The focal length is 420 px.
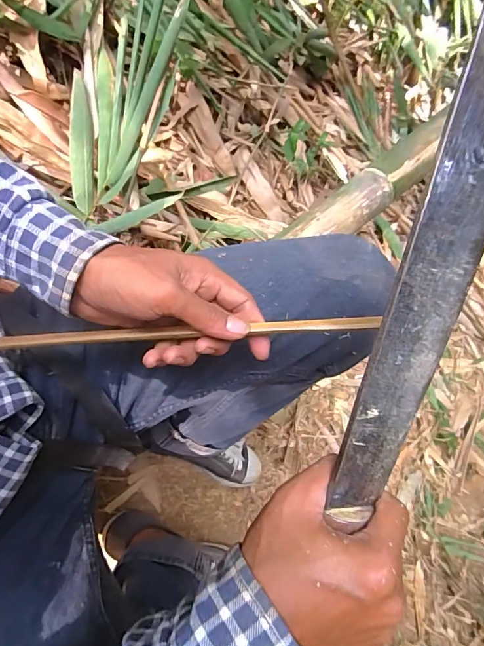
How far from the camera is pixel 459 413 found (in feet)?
4.450

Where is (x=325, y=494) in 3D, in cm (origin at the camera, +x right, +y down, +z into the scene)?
(4.7, 9.8, 23.5)

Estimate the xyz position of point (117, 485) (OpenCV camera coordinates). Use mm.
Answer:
(-189, 247, 620)

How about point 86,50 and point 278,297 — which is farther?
point 86,50

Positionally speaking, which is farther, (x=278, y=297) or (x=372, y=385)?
(x=278, y=297)

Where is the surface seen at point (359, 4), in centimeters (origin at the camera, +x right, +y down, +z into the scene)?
(44.7, -120.8, 164.7)

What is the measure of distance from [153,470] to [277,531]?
0.484 m

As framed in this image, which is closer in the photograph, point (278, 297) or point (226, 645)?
point (226, 645)

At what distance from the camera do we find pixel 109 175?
624 millimetres

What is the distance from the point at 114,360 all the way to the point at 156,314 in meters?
0.151

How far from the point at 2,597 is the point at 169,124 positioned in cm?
85.4

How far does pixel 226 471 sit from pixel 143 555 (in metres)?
0.223

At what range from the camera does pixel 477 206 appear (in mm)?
202

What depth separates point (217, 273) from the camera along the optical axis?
11.65 inches

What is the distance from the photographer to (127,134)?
23.70 inches

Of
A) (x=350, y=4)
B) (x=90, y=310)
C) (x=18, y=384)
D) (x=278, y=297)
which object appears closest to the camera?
(x=90, y=310)

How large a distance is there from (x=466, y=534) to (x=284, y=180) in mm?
1087

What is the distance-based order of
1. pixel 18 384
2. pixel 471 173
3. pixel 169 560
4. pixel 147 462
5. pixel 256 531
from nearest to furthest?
pixel 471 173
pixel 256 531
pixel 18 384
pixel 169 560
pixel 147 462

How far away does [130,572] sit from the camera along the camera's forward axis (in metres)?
0.505

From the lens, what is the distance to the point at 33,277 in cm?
27.5

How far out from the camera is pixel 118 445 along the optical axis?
414mm

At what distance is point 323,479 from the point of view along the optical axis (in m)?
0.239

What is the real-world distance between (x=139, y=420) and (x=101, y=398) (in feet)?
0.181
